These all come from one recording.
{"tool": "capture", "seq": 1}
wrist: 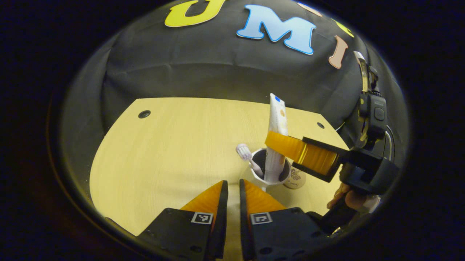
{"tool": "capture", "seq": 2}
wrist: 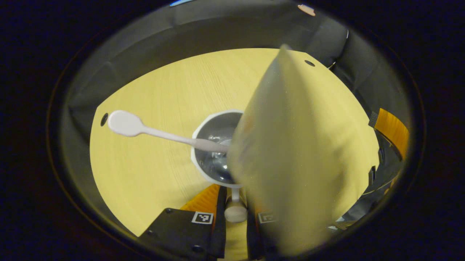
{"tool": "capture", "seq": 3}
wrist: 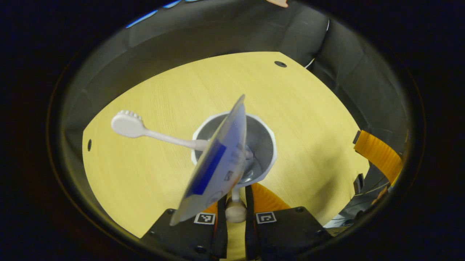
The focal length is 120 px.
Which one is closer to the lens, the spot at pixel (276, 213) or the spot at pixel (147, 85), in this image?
The spot at pixel (276, 213)

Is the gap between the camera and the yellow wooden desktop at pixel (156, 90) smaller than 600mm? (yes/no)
Yes

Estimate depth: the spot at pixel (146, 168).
Approximately 191mm

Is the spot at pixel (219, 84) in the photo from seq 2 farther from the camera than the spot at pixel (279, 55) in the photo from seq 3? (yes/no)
No

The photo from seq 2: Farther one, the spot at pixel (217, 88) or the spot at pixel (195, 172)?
The spot at pixel (217, 88)

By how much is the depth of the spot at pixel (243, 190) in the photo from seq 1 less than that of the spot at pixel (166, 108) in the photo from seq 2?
110mm

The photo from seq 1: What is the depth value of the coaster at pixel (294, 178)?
Approximately 263mm

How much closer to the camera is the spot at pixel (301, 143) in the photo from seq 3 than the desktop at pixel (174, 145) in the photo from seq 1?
53mm

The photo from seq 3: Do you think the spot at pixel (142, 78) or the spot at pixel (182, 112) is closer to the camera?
The spot at pixel (182, 112)

